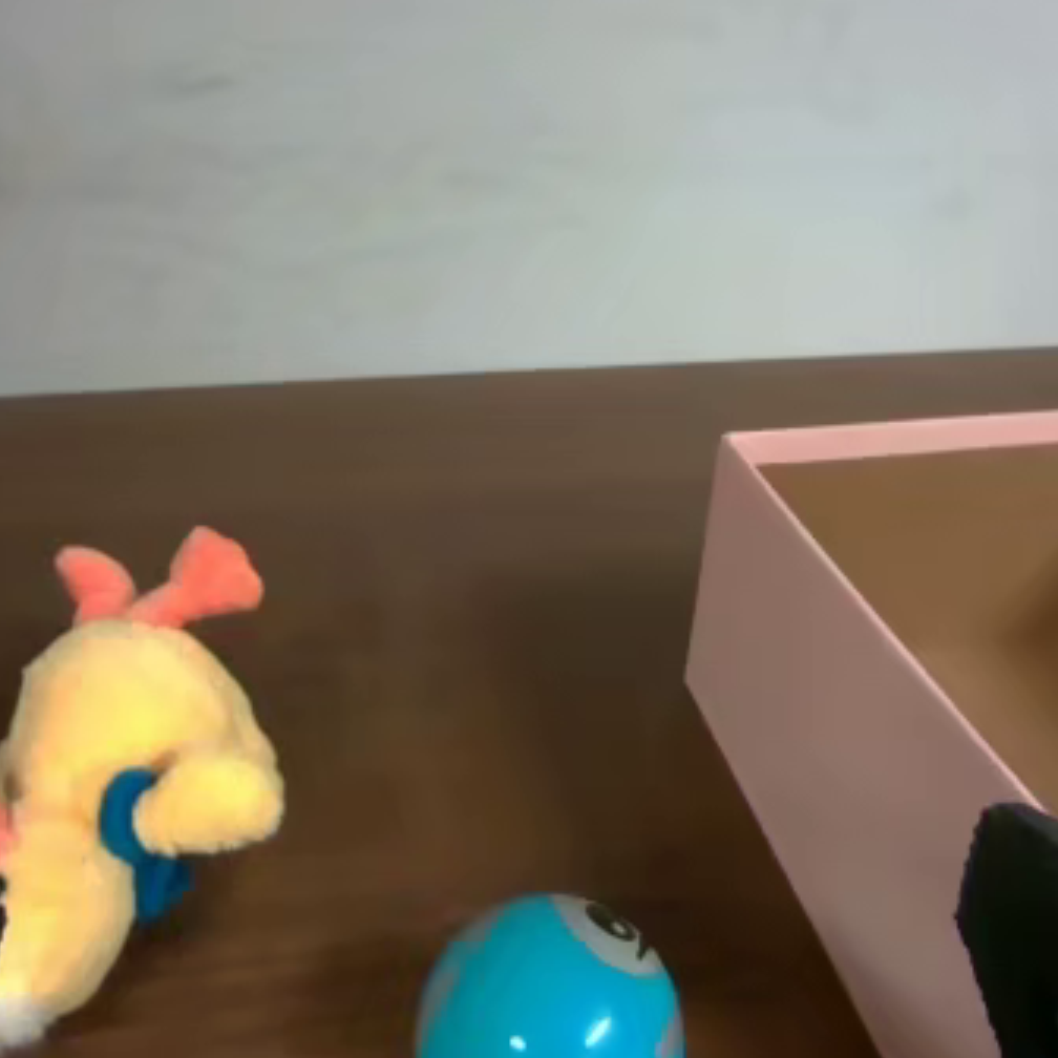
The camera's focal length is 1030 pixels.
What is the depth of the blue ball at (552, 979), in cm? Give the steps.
True span ≈ 5.3 cm
Edges: (426, 979), (672, 979)
Span in pixels = 672 − 426 = 246 px
Distance = focal length × true span ÷ span in pixels = 1030 × 5.3 ÷ 246 = 22.2 cm
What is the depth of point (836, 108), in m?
0.600
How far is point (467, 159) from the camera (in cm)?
57.9
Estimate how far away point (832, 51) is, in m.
0.584
